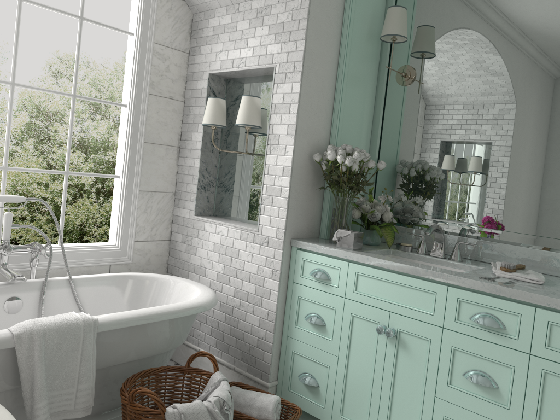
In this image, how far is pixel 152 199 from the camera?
374cm

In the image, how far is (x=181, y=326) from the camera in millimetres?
2785

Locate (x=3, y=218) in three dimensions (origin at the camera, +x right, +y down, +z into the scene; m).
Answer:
(-1.72, 0.18, 3.01)

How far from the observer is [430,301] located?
2.48m

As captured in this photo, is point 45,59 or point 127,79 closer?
point 127,79

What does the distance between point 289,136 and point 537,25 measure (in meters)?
1.61

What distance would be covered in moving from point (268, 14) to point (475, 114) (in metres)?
1.51

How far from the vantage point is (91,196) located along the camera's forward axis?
28.5 ft

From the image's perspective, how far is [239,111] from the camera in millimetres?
3254

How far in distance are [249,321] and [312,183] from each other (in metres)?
1.02

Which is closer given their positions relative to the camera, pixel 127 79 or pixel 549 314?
pixel 549 314

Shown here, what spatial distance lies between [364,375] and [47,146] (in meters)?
7.10

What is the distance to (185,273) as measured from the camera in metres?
3.75

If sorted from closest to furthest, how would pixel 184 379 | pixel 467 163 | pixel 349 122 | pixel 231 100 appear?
1. pixel 184 379
2. pixel 467 163
3. pixel 349 122
4. pixel 231 100

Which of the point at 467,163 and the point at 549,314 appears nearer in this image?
the point at 549,314

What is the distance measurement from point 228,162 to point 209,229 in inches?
21.4

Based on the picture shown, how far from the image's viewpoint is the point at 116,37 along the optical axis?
8.75m

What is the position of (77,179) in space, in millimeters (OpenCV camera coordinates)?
(-3538, -184, 8485)

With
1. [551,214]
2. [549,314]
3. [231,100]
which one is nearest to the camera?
[549,314]

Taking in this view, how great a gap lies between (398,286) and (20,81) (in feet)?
23.9

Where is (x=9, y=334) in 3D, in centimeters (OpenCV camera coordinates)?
(-114, 61, 204)

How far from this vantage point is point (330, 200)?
10.8 ft

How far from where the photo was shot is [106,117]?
345 inches
